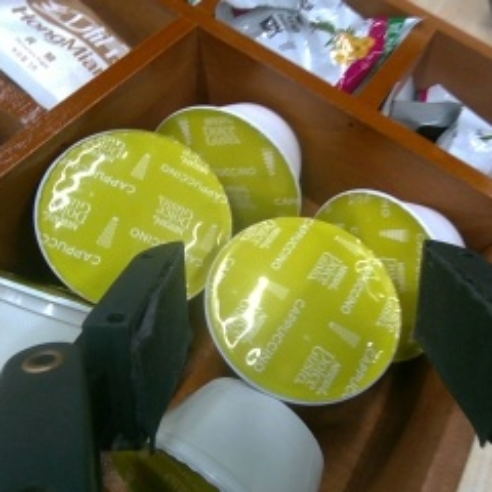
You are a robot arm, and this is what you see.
Query: Find the depth of the yellow-green foil lid at (300, 298). (in centimeters) Round it. Say it as you would aloud.
Result: Twelve centimetres.
Query: Could you tell me whether the yellow-green foil lid at (300, 298) would fit into a gap 3 centimetres wide?
Result: Nope.
